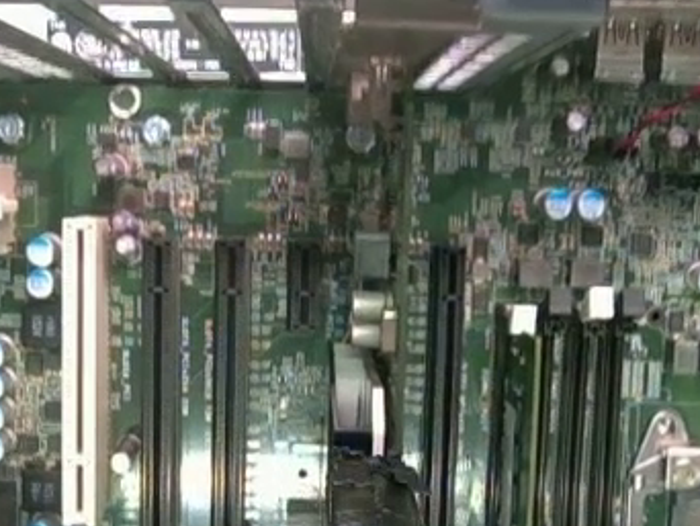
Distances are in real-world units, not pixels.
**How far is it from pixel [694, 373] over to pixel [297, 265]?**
118 mm

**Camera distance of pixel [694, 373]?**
234 mm

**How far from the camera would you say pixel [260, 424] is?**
237 mm

